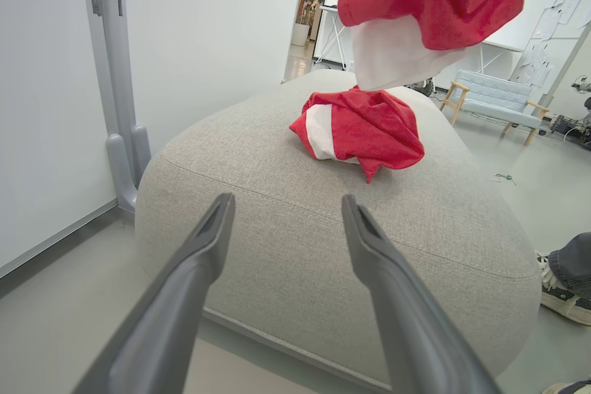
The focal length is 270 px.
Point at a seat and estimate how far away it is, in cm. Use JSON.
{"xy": [284, 246], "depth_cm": 30.9}
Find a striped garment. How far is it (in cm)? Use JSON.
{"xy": [366, 129], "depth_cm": 32.2}
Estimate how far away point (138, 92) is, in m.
0.59
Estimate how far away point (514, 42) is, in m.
2.96
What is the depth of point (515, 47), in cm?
297.1
